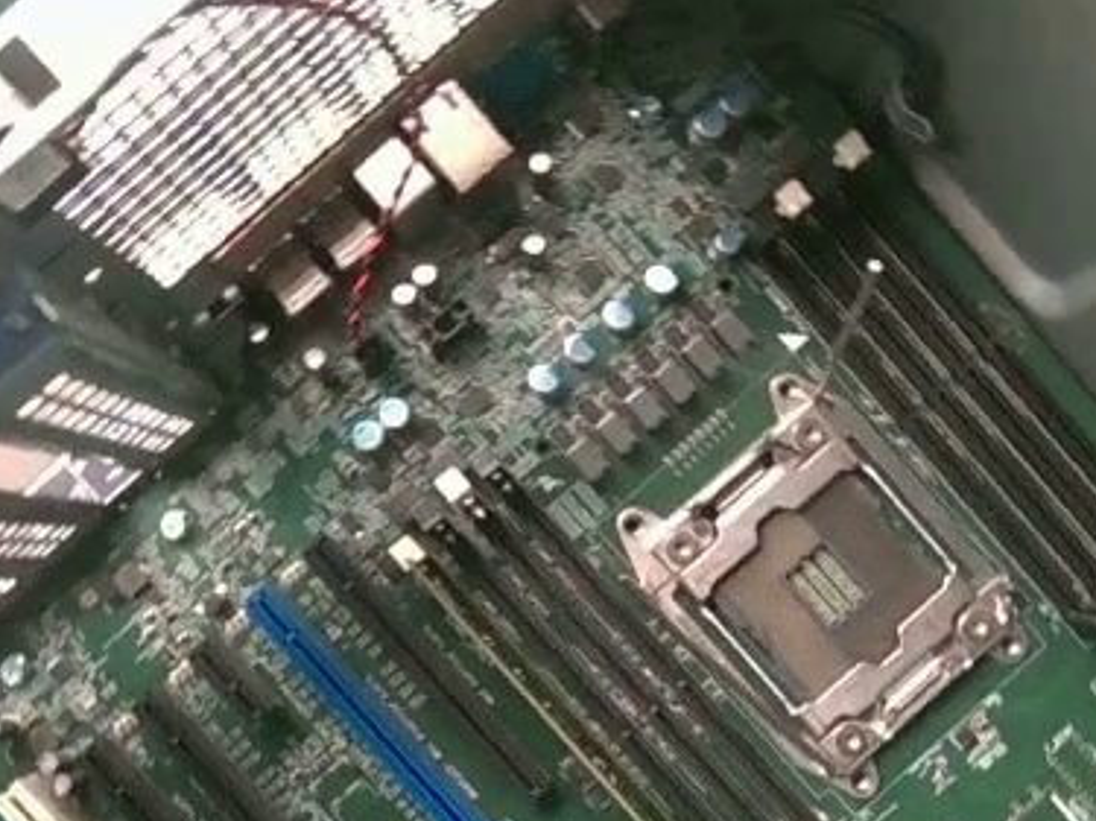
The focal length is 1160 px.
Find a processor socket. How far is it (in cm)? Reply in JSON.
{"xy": [816, 571], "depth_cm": 31.5}
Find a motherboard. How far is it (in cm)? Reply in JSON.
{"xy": [661, 539], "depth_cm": 31.1}
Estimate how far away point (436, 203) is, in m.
0.296
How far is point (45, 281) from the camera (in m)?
0.213
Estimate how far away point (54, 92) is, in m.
0.162
